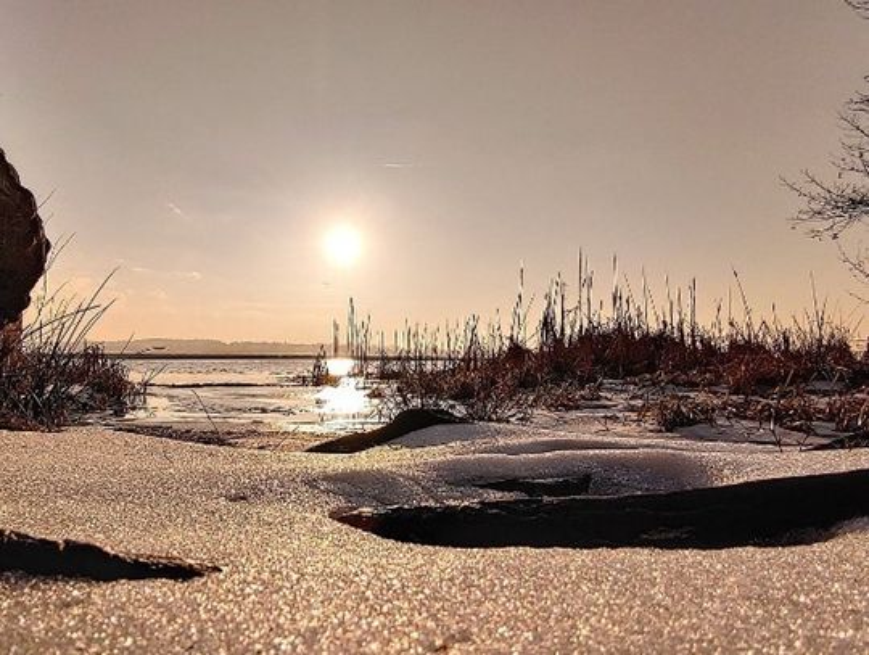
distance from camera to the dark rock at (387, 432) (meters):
3.77
